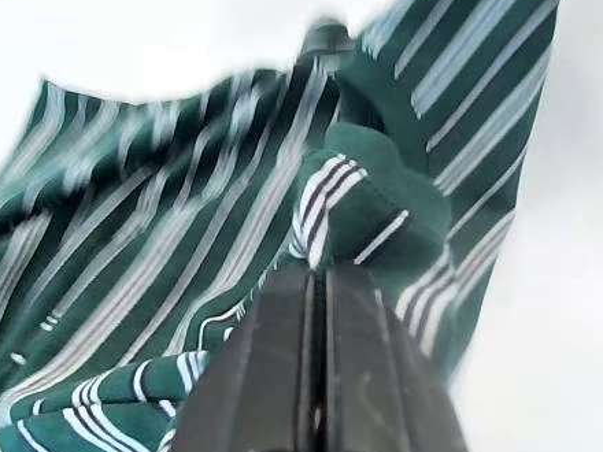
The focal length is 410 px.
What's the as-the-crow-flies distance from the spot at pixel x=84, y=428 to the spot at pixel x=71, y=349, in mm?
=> about 41 millimeters
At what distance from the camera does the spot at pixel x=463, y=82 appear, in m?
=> about 0.158 meters
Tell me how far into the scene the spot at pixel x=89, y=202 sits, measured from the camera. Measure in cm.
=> about 24.5 centimeters
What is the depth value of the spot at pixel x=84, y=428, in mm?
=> about 151 millimeters
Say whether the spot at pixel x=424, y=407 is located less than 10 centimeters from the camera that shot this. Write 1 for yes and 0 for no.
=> 1
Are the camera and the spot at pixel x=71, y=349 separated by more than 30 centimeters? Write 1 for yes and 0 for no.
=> 0
